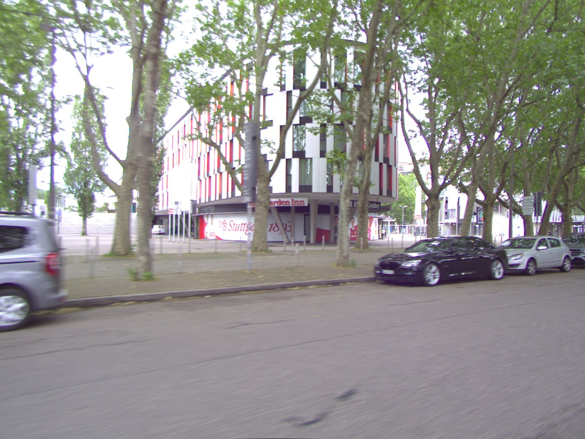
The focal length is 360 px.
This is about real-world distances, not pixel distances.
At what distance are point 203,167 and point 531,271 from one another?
39451 millimetres

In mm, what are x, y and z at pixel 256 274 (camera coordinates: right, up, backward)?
(-1138, -1639, -11161)

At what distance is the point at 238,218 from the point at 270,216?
4.02 meters

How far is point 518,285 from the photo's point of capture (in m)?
10.0

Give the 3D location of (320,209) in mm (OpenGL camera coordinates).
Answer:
(3383, 1227, -44413)

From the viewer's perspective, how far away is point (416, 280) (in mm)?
11057

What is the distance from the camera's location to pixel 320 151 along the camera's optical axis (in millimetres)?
32698

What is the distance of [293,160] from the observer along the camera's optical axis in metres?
32.8

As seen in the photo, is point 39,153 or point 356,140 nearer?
point 356,140

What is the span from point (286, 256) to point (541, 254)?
10205mm

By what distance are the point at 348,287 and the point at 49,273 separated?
6813 mm

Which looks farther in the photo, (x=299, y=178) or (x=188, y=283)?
(x=299, y=178)

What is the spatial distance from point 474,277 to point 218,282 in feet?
27.0

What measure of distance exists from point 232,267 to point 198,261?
6.61 feet

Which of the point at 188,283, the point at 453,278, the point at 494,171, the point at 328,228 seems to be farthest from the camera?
the point at 328,228

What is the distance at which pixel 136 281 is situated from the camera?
9.32 metres

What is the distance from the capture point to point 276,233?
4203cm

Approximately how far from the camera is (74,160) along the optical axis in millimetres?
59310

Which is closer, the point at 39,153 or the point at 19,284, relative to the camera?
the point at 19,284

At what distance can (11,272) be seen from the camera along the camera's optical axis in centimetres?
552

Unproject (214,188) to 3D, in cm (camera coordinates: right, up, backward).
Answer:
(-926, 349, -4253)

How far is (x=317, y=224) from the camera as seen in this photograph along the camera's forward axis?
44.3 meters

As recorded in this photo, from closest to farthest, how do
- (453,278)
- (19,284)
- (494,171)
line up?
1. (19,284)
2. (453,278)
3. (494,171)
